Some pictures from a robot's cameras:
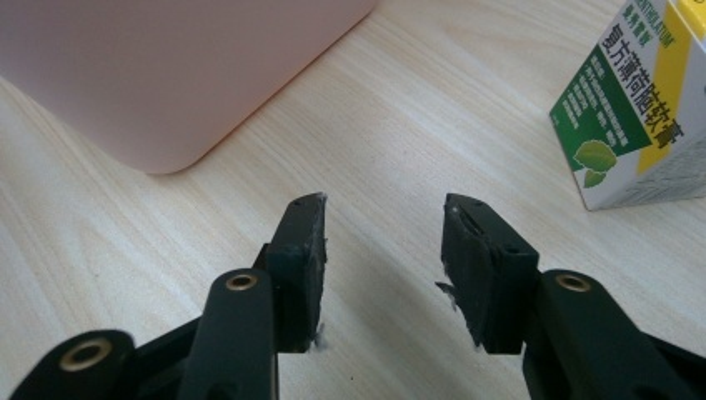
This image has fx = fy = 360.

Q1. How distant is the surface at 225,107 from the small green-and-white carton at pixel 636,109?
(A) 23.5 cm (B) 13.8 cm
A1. (B) 13.8 cm

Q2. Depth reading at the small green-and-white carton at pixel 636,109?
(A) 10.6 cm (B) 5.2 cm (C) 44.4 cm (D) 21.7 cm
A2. (A) 10.6 cm

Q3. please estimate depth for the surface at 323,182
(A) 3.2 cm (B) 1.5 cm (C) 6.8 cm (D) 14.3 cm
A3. (D) 14.3 cm

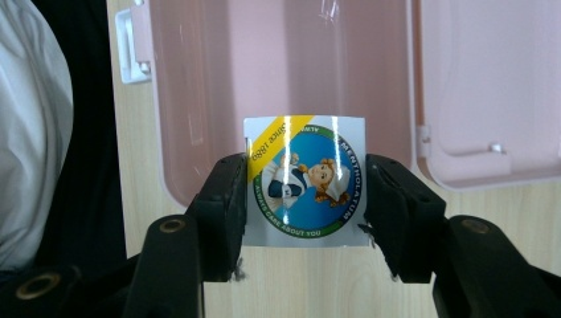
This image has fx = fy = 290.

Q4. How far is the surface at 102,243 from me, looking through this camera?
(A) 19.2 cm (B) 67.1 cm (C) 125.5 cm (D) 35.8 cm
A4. (D) 35.8 cm

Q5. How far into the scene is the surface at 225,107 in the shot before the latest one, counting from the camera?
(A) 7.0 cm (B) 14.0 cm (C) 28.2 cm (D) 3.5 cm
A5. (B) 14.0 cm

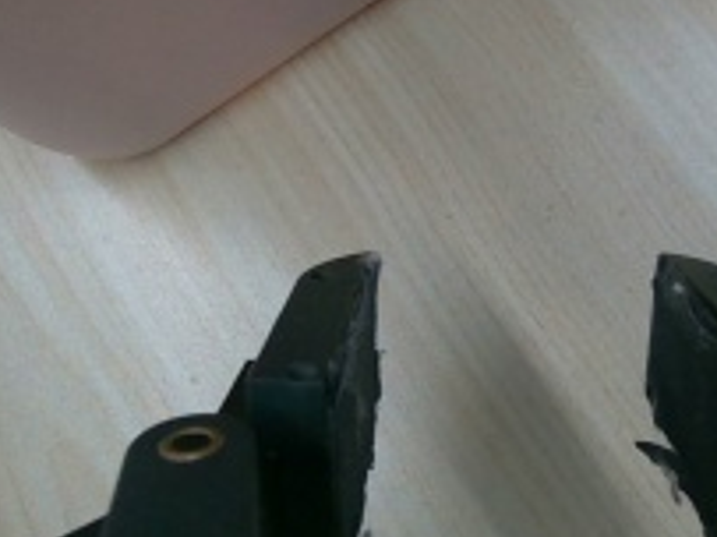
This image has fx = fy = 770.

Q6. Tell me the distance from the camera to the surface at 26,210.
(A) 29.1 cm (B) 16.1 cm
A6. (B) 16.1 cm

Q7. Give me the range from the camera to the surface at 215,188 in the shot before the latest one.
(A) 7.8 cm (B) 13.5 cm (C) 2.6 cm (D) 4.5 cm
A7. (A) 7.8 cm

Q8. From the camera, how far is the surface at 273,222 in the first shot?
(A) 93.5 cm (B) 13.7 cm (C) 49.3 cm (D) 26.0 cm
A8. (B) 13.7 cm

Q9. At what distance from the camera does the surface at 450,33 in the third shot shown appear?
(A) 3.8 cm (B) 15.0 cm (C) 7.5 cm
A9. (B) 15.0 cm

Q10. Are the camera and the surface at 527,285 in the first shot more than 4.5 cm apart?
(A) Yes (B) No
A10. (A) Yes

